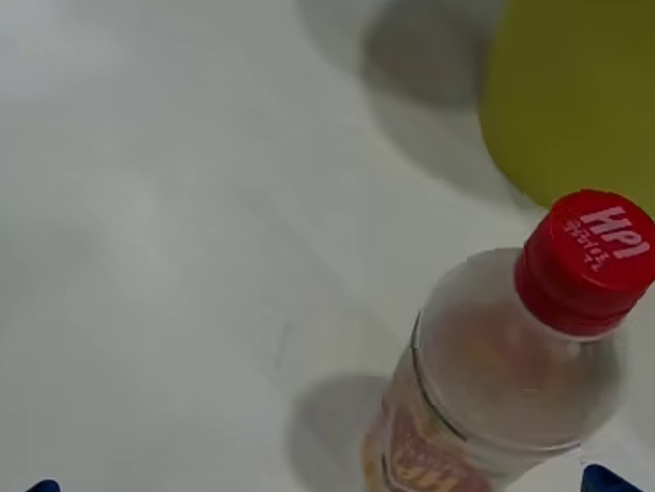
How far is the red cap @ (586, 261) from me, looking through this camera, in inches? 6.3 inches
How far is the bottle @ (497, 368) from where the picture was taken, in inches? 7.6 inches
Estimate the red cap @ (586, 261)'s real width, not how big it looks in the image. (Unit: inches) 1.1 inches
